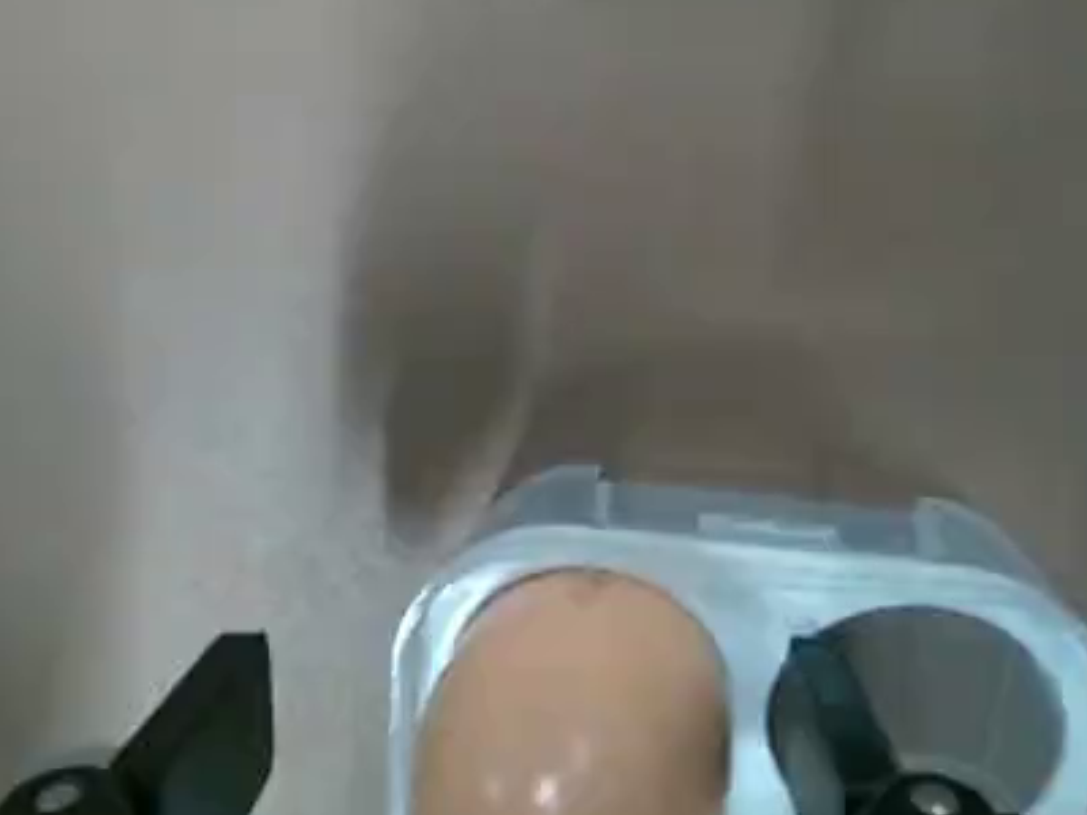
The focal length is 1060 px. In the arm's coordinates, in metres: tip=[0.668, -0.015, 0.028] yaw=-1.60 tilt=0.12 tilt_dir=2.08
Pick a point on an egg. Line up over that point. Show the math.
Egg: pixel (561, 775)
Spot straight below the gripper: (533, 669)
Gap right in the image ≈ 0.009 m
Gap up in the image ≈ 0.004 m
Image right, in the arm's axes = (cos(yaw), sin(yaw)) = (cos(-1.60), sin(-1.60)) = (-0.029, -1.000)
Image up, in the arm's axes = (-sin(yaw), cos(yaw)) = (1.000, -0.029)
Move = gap right × image right + gap up × image up = 0.009 × (-0.029, -1.000) + 0.004 × (1.000, -0.029) = (0.004, -0.009) m
Goal = tip + move = (0.668, -0.015) + (0.004, -0.009) = (0.672, -0.024) m
Length of the move = √(0.004² + (-0.009)²) = 0.010 m
Lined up to begin with (within 0.02 m)? 0.010 < 0.02, so yes
